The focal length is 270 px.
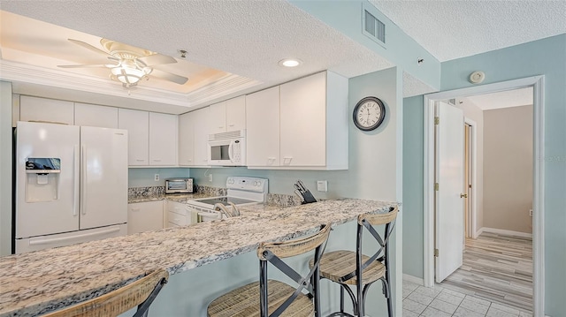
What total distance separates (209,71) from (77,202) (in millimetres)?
1986

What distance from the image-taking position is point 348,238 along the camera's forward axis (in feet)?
7.31

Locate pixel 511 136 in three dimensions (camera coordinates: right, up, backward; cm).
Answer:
(418, 40, -498)

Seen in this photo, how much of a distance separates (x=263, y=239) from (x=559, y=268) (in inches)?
106

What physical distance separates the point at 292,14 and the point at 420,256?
114 inches

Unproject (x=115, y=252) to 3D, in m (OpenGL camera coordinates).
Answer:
(-0.61, -0.34, -0.99)

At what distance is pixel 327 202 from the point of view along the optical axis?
2121 millimetres

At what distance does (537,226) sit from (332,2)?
8.29ft

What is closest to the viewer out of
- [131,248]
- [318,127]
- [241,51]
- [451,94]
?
[131,248]

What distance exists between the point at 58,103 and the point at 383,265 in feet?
12.6

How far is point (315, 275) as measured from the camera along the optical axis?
1230 mm

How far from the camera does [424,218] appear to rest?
298cm

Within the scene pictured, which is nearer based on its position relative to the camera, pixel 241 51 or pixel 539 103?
pixel 241 51

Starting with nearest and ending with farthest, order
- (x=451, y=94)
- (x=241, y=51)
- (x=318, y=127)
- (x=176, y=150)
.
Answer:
(x=241, y=51), (x=318, y=127), (x=451, y=94), (x=176, y=150)

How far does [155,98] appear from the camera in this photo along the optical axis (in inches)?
133

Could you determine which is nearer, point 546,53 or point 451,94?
point 546,53

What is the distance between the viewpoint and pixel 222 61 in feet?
6.54

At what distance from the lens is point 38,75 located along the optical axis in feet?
8.50

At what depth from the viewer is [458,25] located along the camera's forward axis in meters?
2.15

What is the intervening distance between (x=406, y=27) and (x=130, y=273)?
8.03 feet

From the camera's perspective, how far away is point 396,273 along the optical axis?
216 cm

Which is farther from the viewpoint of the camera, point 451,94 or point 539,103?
point 451,94

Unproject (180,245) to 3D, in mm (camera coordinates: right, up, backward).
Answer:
(-398, -341, -1061)
